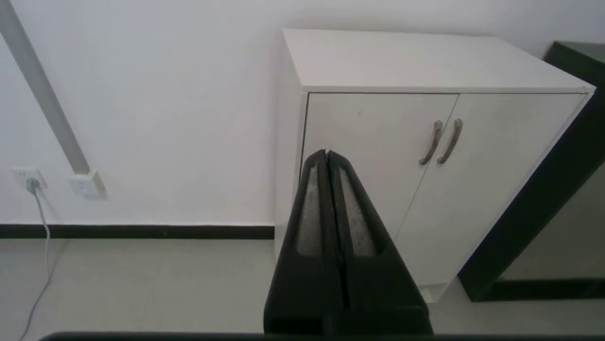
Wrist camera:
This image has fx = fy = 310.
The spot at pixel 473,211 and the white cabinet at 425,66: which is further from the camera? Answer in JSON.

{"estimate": "spot at pixel 473,211"}

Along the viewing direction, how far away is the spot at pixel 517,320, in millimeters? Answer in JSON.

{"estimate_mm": 829}

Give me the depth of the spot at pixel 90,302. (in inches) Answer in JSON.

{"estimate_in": 29.9}

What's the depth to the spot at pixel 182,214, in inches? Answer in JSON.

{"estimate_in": 33.2}

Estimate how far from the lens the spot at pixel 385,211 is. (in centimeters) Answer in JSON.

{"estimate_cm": 53.3}

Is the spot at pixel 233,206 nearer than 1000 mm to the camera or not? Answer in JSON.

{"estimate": true}

